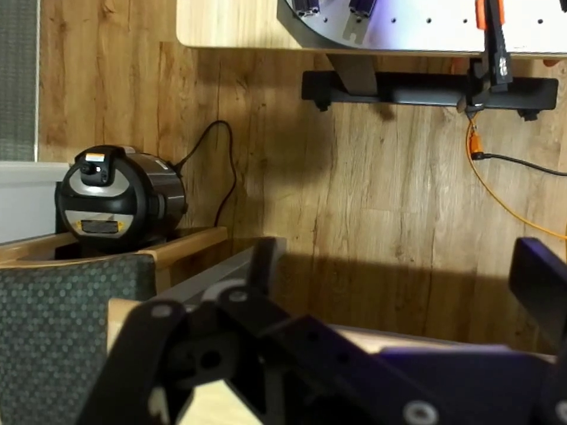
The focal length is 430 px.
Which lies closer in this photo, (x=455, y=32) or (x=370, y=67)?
(x=455, y=32)

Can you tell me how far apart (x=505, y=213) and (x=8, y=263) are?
1313 millimetres

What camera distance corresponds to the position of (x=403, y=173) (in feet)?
4.117

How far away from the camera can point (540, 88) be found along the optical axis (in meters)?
1.071

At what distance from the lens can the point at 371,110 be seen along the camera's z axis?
1.260m

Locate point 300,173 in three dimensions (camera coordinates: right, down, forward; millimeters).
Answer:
(53, -119, 1332)

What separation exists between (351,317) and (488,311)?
404mm

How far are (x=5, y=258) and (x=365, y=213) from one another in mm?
968

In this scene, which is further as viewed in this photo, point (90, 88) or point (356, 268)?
point (90, 88)

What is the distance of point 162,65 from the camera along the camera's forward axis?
1.404 metres

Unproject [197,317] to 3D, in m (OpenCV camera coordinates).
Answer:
(-0.023, 0.028, 0.117)

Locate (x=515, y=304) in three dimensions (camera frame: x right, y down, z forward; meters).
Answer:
(0.671, 0.266, 1.207)

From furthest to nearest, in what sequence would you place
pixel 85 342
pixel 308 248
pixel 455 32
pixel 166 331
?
pixel 308 248 → pixel 85 342 → pixel 455 32 → pixel 166 331

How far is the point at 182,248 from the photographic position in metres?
1.108

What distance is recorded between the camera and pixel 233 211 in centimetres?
139.7

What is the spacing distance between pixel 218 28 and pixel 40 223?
1.086m

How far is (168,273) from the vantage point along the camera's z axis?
1094mm

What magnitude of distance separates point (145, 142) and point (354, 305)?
850 mm

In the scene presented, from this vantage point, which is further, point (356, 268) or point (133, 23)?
point (133, 23)

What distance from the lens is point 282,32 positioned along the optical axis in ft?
1.761

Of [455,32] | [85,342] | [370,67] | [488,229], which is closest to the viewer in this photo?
[455,32]

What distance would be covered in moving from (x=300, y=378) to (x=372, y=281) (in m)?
1.263

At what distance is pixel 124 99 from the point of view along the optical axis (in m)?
1.447
